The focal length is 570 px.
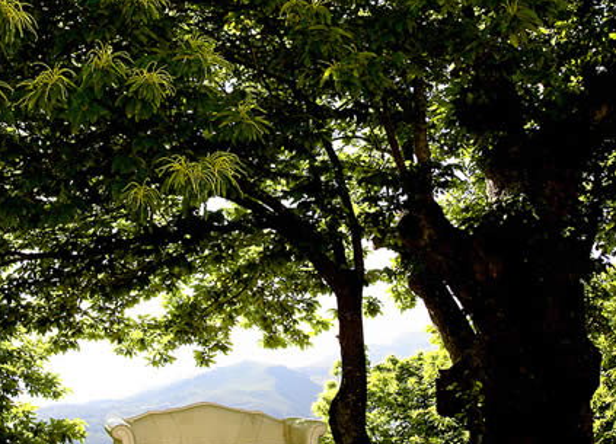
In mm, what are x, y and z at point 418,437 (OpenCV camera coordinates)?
(4113, 8094, 21931)

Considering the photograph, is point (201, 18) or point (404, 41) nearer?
point (404, 41)

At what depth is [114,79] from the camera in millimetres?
3906

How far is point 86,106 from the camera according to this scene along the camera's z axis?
3.87 m

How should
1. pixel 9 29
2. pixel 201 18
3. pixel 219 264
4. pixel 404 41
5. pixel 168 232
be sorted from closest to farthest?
pixel 9 29, pixel 404 41, pixel 201 18, pixel 168 232, pixel 219 264

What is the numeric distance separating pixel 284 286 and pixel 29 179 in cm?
772

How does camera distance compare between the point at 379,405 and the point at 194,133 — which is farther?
the point at 379,405

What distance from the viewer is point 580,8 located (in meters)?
9.09

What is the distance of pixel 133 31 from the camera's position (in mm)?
4530

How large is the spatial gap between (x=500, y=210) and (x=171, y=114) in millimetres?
5815

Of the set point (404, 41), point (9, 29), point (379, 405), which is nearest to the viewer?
point (9, 29)

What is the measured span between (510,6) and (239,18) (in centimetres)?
278

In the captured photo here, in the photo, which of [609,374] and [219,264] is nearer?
[219,264]

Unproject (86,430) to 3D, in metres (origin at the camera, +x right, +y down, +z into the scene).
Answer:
(-4.70, 4.43, 11.80)

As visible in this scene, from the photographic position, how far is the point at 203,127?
463 centimetres

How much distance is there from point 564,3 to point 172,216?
6423mm

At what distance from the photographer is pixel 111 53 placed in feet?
13.2

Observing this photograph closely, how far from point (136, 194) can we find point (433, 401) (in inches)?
814

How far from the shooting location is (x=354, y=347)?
370 inches

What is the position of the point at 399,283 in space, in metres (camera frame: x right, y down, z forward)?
(2.02, 1.37, 13.04)

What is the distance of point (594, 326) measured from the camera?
12.7 m

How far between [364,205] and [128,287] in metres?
4.68

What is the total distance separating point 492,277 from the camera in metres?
8.90
